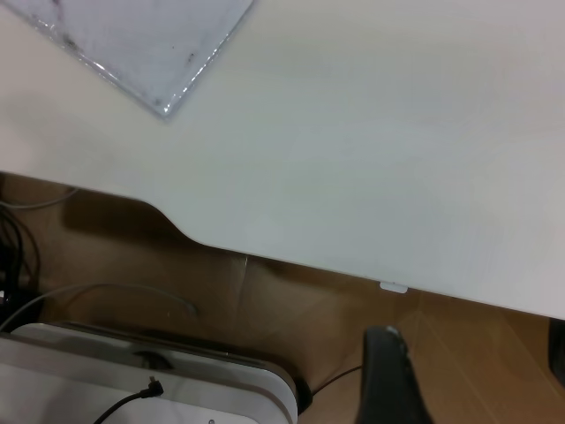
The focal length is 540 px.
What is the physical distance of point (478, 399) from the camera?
1.07 meters

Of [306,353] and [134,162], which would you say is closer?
[134,162]

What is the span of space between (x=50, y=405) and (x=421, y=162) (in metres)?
0.63

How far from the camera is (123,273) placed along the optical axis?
3.732ft

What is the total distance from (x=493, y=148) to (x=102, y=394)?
61.5 cm

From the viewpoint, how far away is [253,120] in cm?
43.6

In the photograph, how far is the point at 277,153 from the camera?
432 millimetres

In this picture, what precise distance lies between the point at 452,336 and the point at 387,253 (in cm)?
74.1

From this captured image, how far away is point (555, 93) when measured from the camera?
42.4 cm

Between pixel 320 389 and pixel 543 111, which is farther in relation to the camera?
pixel 320 389

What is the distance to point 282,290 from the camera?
1.11 meters

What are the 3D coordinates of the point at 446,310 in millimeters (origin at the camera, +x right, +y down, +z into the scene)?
(338, 188, 1082)

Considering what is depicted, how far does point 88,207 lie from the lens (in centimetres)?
114.1

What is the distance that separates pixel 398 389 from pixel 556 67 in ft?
1.35

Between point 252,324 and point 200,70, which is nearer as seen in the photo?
point 200,70

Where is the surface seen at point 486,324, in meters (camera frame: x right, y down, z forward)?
(0.415, 0.215, 1.075)

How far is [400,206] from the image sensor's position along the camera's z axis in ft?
1.38

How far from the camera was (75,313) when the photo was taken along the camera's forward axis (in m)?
1.15

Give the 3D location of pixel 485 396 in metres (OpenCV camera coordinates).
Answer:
(0.412, 0.355, 1.073)

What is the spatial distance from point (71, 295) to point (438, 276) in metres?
0.93

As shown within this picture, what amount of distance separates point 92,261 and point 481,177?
91.7cm
